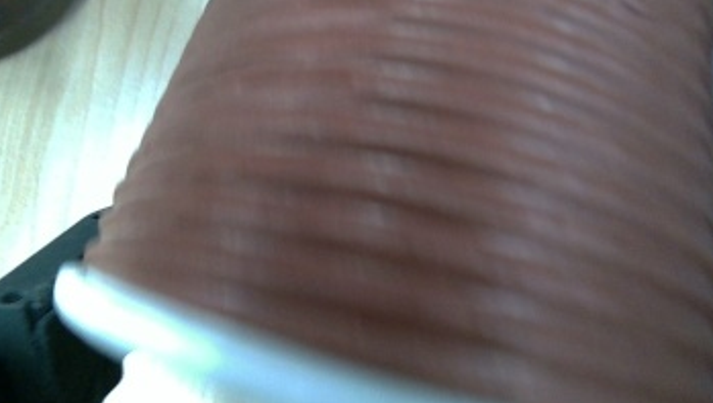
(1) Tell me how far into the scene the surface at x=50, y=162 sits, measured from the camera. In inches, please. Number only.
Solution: 6.2
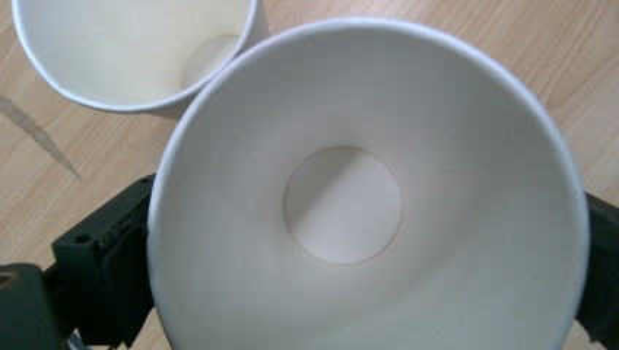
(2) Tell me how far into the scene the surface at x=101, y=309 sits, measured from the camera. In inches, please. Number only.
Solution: 2.4
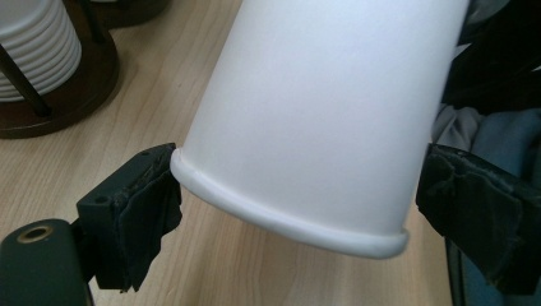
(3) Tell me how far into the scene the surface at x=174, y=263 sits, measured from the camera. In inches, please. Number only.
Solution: 6.1
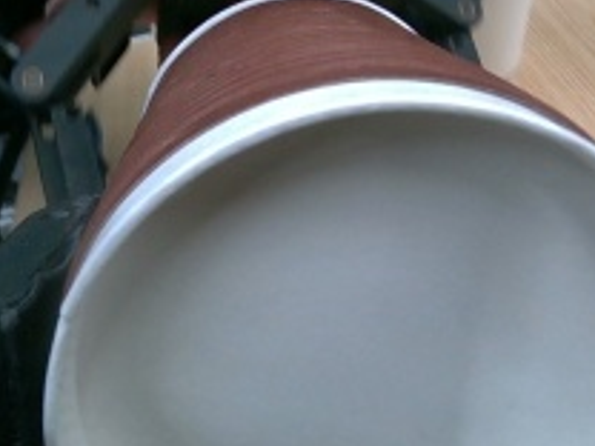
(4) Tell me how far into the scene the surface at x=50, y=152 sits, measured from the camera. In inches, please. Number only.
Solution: 5.5
